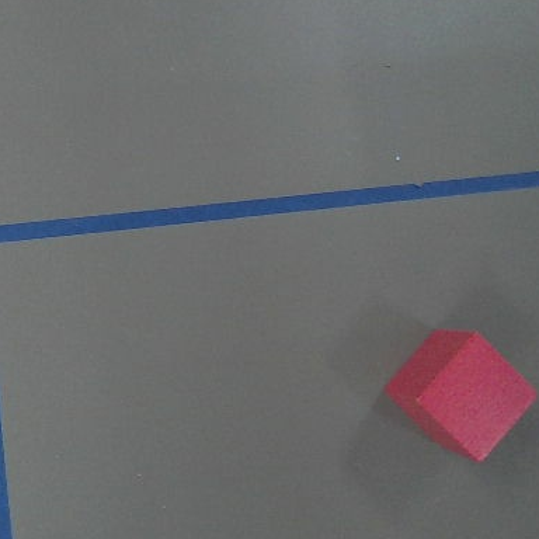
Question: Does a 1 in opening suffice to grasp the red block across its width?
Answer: no

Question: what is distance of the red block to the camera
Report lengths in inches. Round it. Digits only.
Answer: 14

